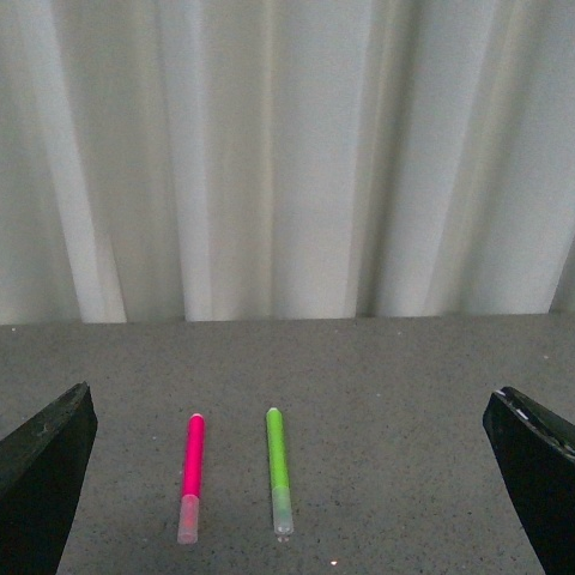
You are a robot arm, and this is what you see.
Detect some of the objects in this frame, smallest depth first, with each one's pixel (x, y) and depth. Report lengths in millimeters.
green marker: [283, 522]; 383 mm
pink marker: [195, 429]; 470 mm

